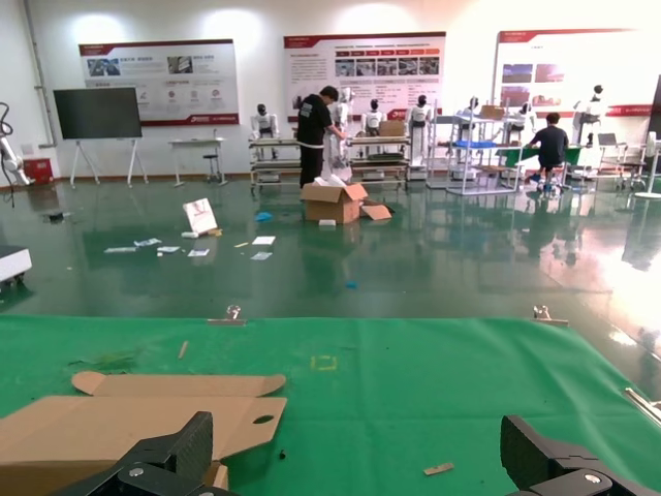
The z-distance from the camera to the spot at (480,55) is 6611 mm.
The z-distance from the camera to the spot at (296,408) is 523 mm.
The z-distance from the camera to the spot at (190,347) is 672 mm.
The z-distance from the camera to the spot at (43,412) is 486 mm.
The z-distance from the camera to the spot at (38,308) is 2547 mm.
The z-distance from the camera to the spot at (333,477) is 420 mm.
